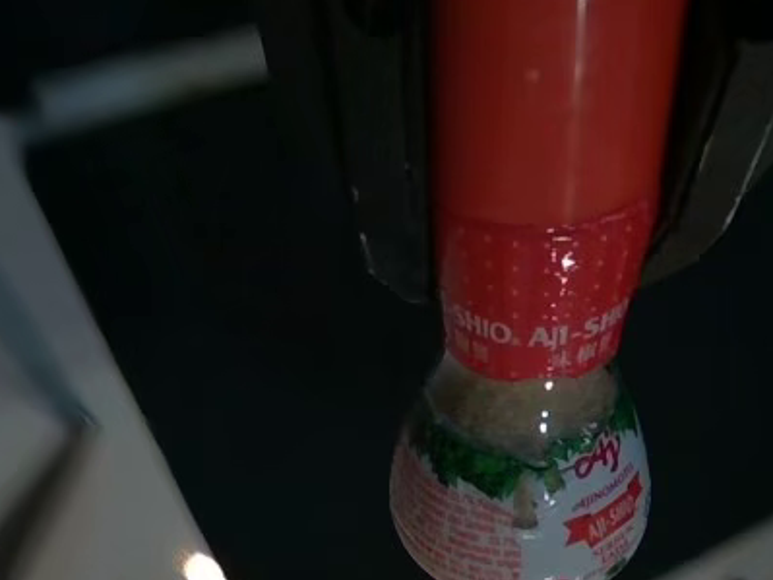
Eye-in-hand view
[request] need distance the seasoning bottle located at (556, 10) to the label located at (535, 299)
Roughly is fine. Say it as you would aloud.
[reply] Three centimetres
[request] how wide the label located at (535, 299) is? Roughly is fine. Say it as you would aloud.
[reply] Two centimetres
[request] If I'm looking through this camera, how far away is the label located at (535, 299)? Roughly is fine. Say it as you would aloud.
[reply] Eight centimetres
